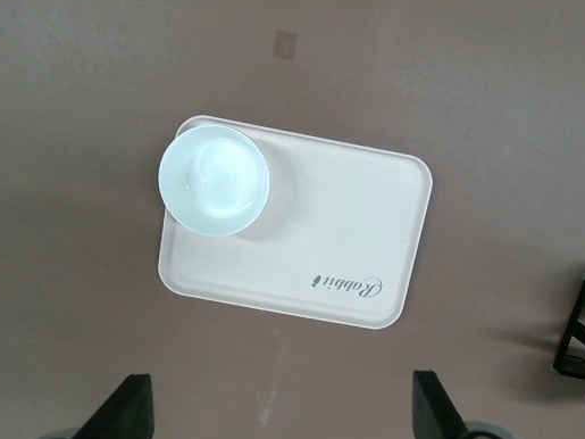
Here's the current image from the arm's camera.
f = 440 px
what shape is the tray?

rectangle with rounded corners

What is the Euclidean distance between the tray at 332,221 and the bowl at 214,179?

5.9 in

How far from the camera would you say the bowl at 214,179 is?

20.3 in

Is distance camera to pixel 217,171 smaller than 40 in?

Yes

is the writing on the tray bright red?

No, the writing on the tray is dark grey.

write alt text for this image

A pale blue bowl sits on one corner of a white tray on a brownish surface, seen from above.

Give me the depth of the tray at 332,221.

21.1 in

